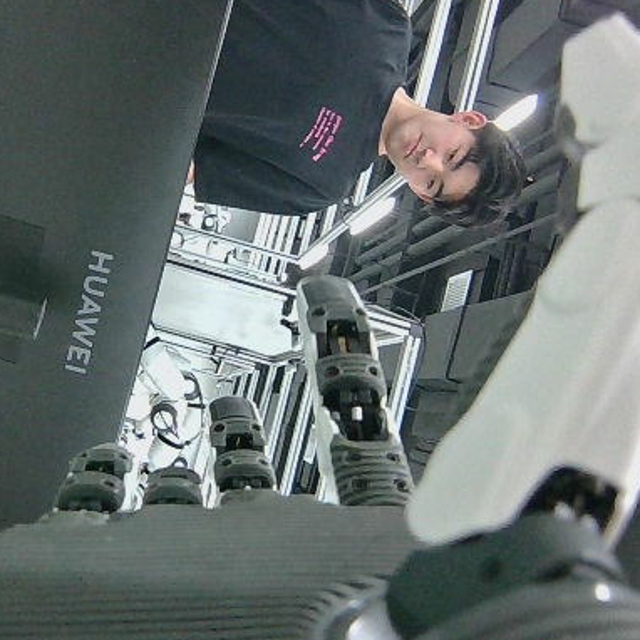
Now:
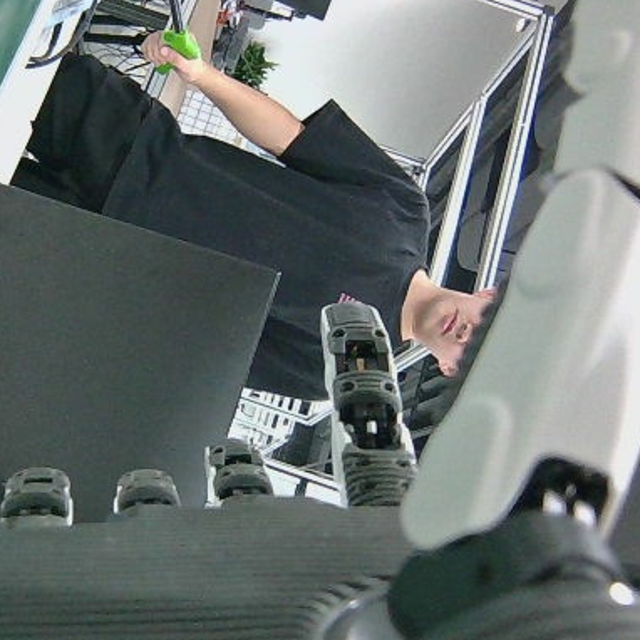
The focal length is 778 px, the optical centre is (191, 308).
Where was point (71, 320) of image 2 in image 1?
[39, 59]
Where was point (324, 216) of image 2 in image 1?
[303, 26]
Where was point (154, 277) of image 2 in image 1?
[115, 11]
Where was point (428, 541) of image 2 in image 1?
on the gripper
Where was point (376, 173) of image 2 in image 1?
out of view
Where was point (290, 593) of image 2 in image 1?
on the gripper
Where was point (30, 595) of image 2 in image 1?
on the gripper
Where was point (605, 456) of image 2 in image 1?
on the gripper
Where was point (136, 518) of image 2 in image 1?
on the gripper
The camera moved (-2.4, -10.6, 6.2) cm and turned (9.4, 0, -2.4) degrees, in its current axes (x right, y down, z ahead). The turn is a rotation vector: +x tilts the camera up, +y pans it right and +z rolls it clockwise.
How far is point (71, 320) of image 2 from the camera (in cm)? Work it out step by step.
Match in image 1: (39, 59)
Lens distortion: small
Corrected for the turn = (39, 59) rotated by (-9.4, 0, 2.4) degrees = (52, 188)
Parallax in y = 188 - 320 = -132 px
Pixels from centre = 188 - 308 = -120 px
Depth = (focal length · move down - pixels from centre · move ahead) / parallax = (778 · (-10.6) - (-120) · 6.2) / (-132) = (-8246.8 - (-744)) / (-132) = -7502.8 / (-132) = 56.8 cm
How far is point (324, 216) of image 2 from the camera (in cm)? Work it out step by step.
Match in image 1: (303, 26)
Lens distortion: small
Corrected for the turn = (303, 26) rotated by (-9.4, 0, 2.4) degrees = (307, 168)
Parallax in y = 168 - 216 = -48 px
Pixels from centre = 168 - 308 = -140 px
Depth = (focal length · move down - pixels from centre · move ahead) / parallax = (778 · (-10.6) - (-140) · 6.2) / (-48) = (-8246.8 - (-868)) / (-48) = -7378.8 / (-48) = 153.7 cm
